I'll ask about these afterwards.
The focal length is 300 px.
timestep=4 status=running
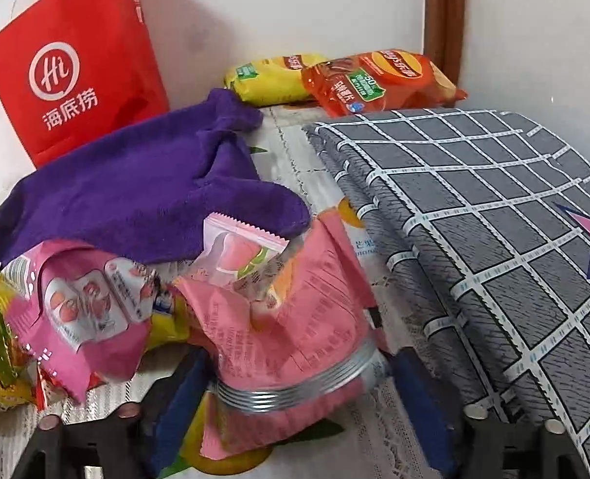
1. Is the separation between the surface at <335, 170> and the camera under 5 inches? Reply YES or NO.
NO.
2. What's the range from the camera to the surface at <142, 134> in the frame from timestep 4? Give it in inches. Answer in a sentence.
The image puts the surface at <142, 134> in the frame from timestep 4 at a depth of 12.4 inches.
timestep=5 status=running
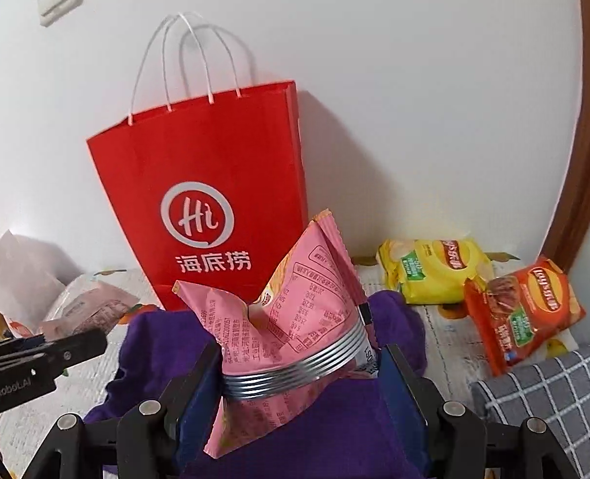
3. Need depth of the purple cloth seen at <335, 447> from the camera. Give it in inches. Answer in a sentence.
The camera's distance to the purple cloth seen at <335, 447> comes out to 9.0 inches.
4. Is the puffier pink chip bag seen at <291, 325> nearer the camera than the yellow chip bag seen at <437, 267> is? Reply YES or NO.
YES.
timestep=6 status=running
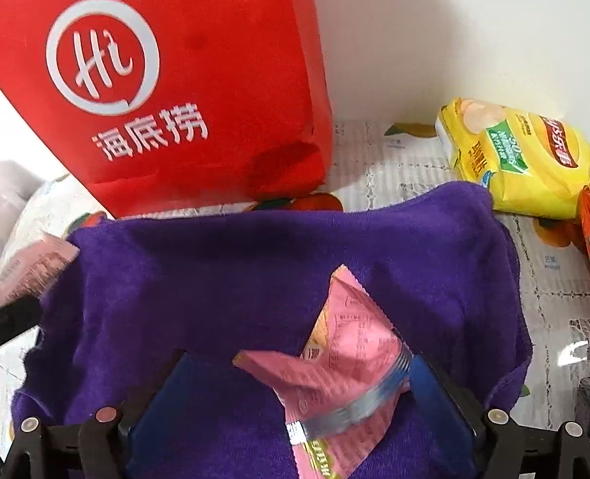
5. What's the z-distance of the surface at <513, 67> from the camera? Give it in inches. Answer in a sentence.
From the viewpoint of this photo, the surface at <513, 67> is 7.6 inches away.
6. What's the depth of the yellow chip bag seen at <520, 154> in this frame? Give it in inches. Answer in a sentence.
From the look of it, the yellow chip bag seen at <520, 154> is 6.5 inches from the camera.
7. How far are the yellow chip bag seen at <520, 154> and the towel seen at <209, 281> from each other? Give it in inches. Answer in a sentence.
The towel seen at <209, 281> lies at a distance from the yellow chip bag seen at <520, 154> of about 9.5 inches.
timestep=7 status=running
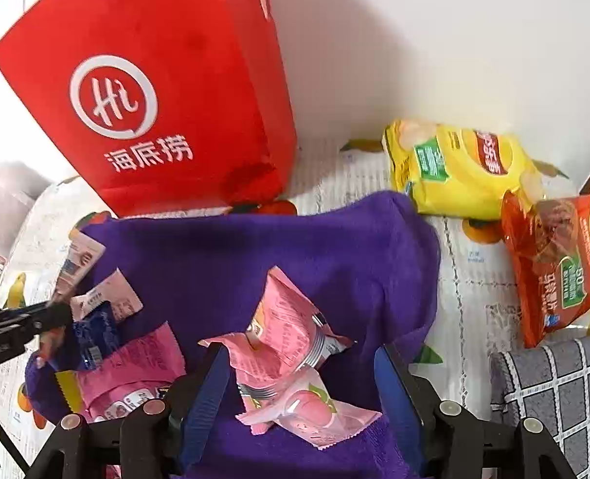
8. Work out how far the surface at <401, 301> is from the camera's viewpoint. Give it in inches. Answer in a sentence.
From the viewpoint of this photo, the surface at <401, 301> is 7.5 inches away.
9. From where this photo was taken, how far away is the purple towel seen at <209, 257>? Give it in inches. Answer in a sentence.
The purple towel seen at <209, 257> appears at a camera distance of 10.3 inches.
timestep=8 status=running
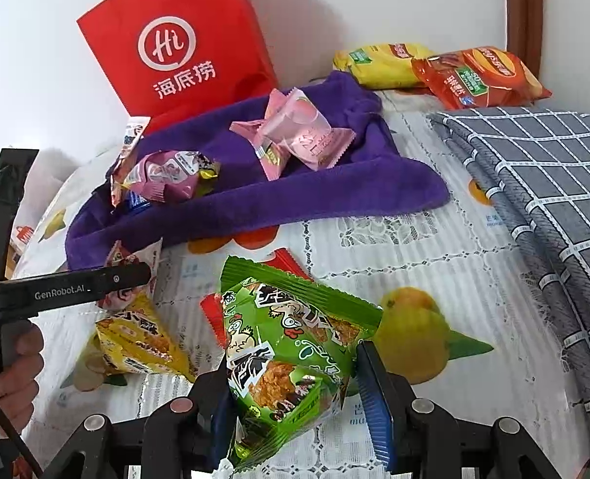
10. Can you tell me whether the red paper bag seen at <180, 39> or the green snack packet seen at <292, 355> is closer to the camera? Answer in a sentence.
Measured from the camera, the closer of the red paper bag seen at <180, 39> and the green snack packet seen at <292, 355> is the green snack packet.
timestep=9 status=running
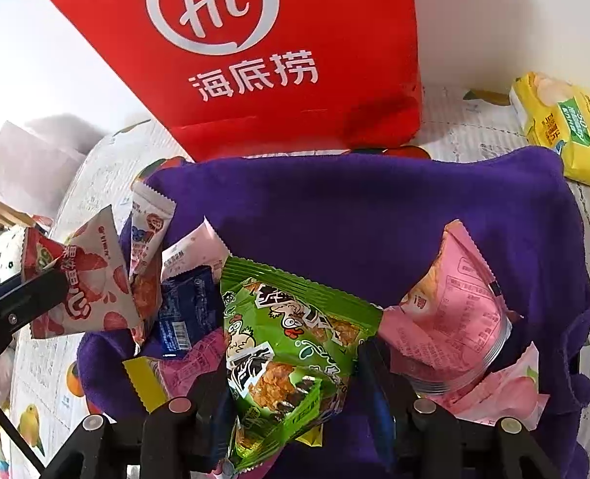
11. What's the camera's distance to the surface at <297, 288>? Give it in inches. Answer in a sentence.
The surface at <297, 288> has a depth from the camera of 4.7 inches.
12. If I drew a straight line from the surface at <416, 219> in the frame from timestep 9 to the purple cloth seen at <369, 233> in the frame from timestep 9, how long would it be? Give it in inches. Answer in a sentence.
The 3D distance between the surface at <416, 219> in the frame from timestep 9 and the purple cloth seen at <369, 233> in the frame from timestep 9 comes to 1.3 inches.
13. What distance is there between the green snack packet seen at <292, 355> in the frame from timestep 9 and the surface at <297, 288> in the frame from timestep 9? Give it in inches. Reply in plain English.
Straight-line distance, the green snack packet seen at <292, 355> in the frame from timestep 9 to the surface at <297, 288> in the frame from timestep 9: 1.4 inches.
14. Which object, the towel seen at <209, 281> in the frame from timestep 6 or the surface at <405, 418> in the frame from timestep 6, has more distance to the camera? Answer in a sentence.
Between the towel seen at <209, 281> in the frame from timestep 6 and the surface at <405, 418> in the frame from timestep 6, the object deeper in the scene is the towel seen at <209, 281> in the frame from timestep 6.
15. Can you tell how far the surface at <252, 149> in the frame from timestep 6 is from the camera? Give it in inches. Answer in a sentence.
The depth of the surface at <252, 149> in the frame from timestep 6 is 7.5 inches.
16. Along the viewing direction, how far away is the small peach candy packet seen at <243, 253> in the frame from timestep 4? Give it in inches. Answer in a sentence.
From the lens, the small peach candy packet seen at <243, 253> in the frame from timestep 4 is about 5.9 inches away.
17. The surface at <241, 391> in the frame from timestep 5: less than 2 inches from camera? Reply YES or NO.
NO.
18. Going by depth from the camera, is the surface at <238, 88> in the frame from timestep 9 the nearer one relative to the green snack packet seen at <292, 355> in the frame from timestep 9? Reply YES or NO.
NO.
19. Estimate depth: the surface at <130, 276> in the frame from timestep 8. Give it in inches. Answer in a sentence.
The distance from the camera to the surface at <130, 276> in the frame from timestep 8 is 8.0 inches.
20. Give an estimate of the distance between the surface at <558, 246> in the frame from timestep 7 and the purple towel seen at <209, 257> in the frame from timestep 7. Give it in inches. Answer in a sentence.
The 3D distance between the surface at <558, 246> in the frame from timestep 7 and the purple towel seen at <209, 257> in the frame from timestep 7 comes to 11.7 inches.
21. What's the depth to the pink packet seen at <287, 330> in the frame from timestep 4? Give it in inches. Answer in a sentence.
The image puts the pink packet seen at <287, 330> in the frame from timestep 4 at a depth of 3.8 inches.
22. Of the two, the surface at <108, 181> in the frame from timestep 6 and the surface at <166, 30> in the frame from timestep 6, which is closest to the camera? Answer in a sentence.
For the surface at <108, 181> in the frame from timestep 6 versus the surface at <166, 30> in the frame from timestep 6, closer to the camera is the surface at <166, 30> in the frame from timestep 6.
